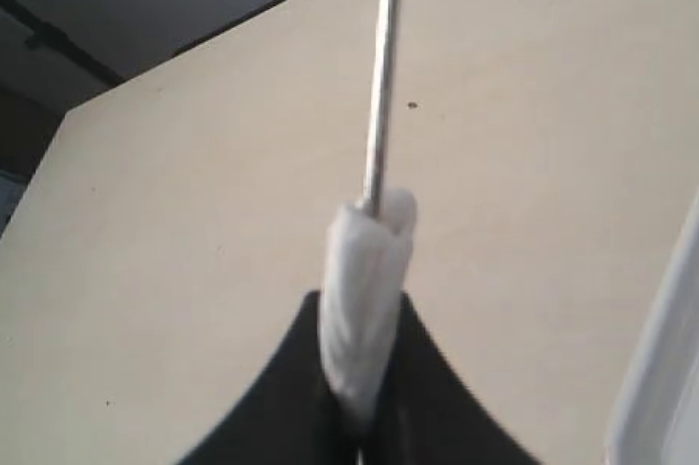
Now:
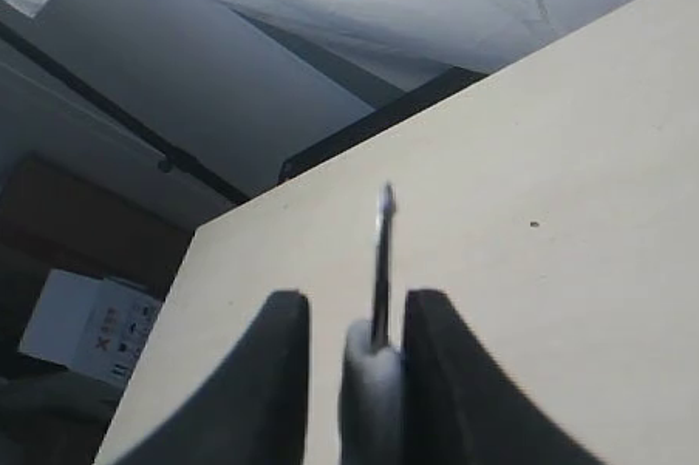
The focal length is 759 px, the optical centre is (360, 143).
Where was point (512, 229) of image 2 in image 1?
[393, 111]
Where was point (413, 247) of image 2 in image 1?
[289, 131]
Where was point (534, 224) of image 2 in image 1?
[412, 105]
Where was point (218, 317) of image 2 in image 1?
[83, 204]
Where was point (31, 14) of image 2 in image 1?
out of view
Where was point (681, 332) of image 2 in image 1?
[552, 216]
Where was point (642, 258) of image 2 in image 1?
[520, 141]
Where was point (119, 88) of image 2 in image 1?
out of view
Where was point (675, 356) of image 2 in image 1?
[543, 240]
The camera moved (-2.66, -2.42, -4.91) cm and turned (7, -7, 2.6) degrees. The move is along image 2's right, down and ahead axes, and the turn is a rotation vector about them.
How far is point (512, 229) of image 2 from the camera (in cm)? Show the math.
Match in image 1: (393, 111)
Lens distortion: small
Corrected for the turn = (393, 111) rotated by (-7, 7, -2.6) degrees = (488, 201)
Disparity in y = 201 - 229 = -28 px
Pixels from centre = 201 - 143 = 58 px
Depth = (focal length · move down - pixels from centre · move ahead) / disparity = (759 · (-2.42) - 58 · (-4.91)) / (-28) = (-1836.78 - (-284.78)) / (-28) = -1552 / (-28) = 55.4 cm
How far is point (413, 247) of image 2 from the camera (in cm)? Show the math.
Match in image 1: (289, 131)
Lens distortion: small
Corrected for the turn = (289, 131) rotated by (-7, 7, -2.6) degrees = (384, 225)
Disparity in x = 384 - 413 = -29 px
Pixels from centre = 384 - 360 = 24 px
Depth = (focal length · move right - pixels from centre · move ahead) / disparity = (759 · (-2.66) - 24 · (-4.91)) / (-29) = (-2018.94 - (-117.84)) / (-29) = -1901.1 / (-29) = 65.6 cm
